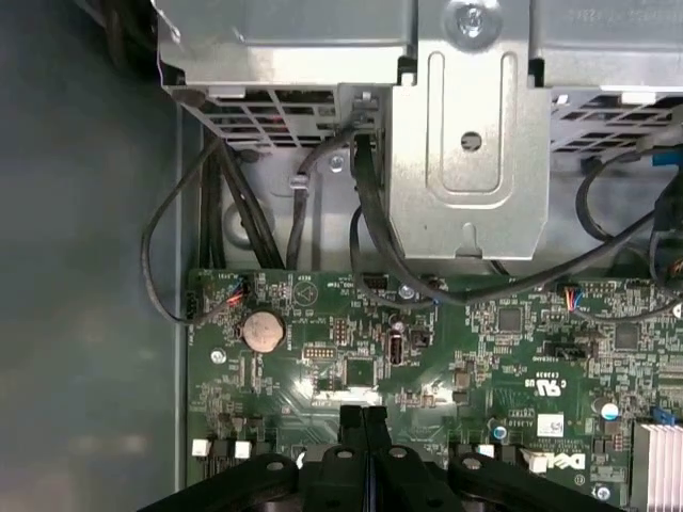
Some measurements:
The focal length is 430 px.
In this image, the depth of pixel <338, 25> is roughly 5.1 inches.
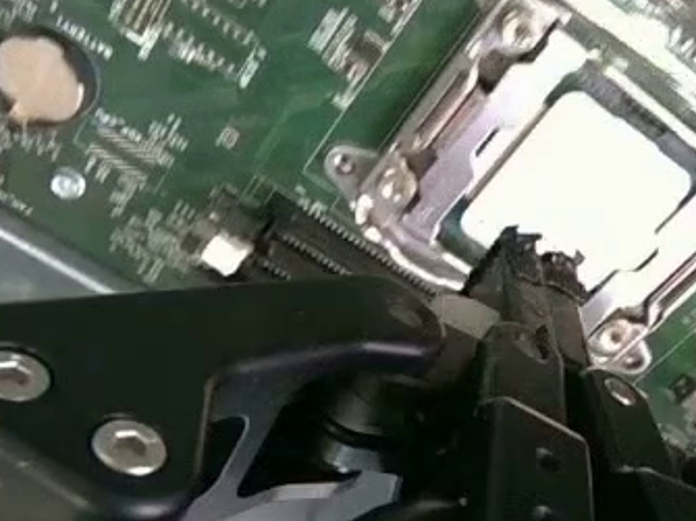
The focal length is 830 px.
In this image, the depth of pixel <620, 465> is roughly 3.9 inches.
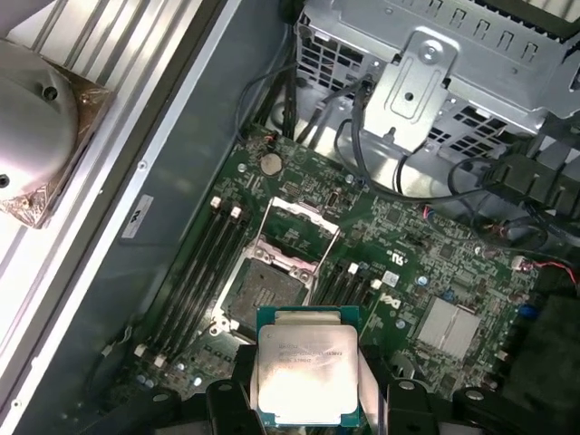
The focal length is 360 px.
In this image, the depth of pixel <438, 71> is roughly 10.1 inches.
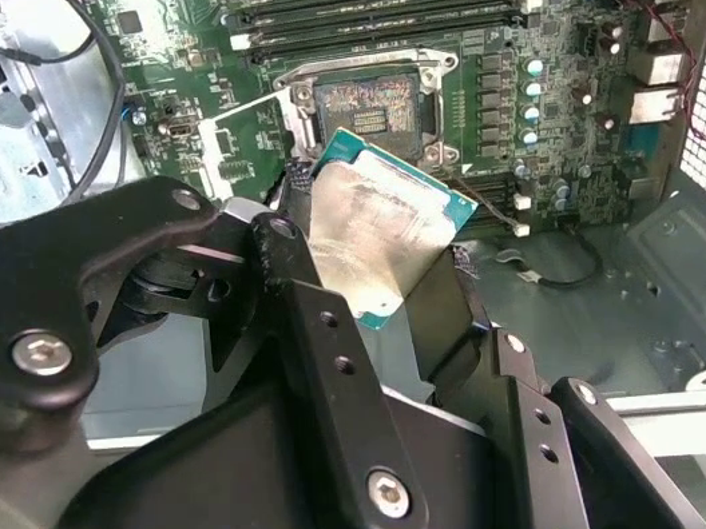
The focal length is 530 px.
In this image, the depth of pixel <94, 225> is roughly 3.2 inches.
